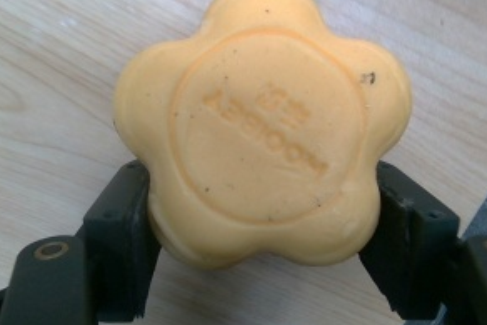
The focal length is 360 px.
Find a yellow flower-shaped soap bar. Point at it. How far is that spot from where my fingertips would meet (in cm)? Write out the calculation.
Where the fingertips would meet: at (263, 192), depth ≈ 11.2 cm
Yellow flower-shaped soap bar: at (262, 104), depth ≈ 6.5 cm
Forward = object depth - fingertip depth = 6.5 - 11.2 = -4.7 cm
Right of the fingertips ≈ -0.4 cm
Down from the fingertips ≈ -1.9 cm
Straight-line distance = √(forward² + right² + down²) = √((-4.7)² + (-0.4)² + (-1.9)²) = 5.1 cm
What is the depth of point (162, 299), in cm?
12.8
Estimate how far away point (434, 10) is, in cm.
10.8
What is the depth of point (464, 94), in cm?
11.4
